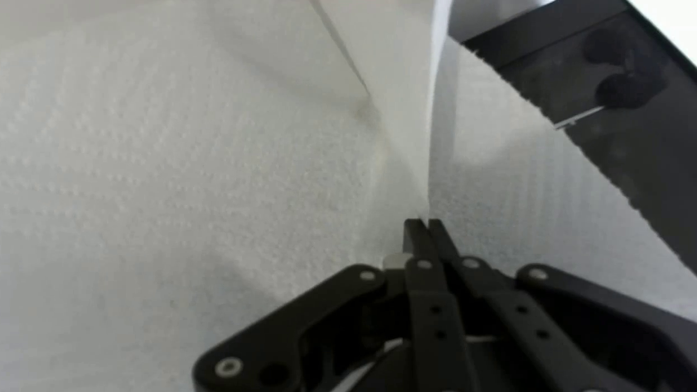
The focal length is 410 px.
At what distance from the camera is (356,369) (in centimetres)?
11.5

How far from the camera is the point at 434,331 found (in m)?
0.089

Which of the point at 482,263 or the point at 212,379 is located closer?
the point at 212,379

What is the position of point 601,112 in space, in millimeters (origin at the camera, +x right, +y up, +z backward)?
(120, 40, -193)

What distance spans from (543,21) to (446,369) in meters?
0.201

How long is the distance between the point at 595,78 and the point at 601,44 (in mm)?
18

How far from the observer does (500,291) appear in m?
0.105

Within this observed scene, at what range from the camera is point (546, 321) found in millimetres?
92

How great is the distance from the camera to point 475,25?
8.60 inches

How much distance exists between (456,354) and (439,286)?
0.032m

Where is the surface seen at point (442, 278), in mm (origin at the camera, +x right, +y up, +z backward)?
(27, -24, -117)

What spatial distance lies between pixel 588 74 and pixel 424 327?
17.2 centimetres

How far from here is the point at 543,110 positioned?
0.200 m

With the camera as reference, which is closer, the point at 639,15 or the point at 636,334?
the point at 636,334

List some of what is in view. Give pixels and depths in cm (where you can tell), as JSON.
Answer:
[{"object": "white paper towel", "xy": [215, 162]}, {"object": "dark microwave door", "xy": [600, 101], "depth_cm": 19.5}]

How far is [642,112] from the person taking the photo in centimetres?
18.7

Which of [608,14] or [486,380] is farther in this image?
[608,14]

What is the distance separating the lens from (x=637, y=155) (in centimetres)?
18.4
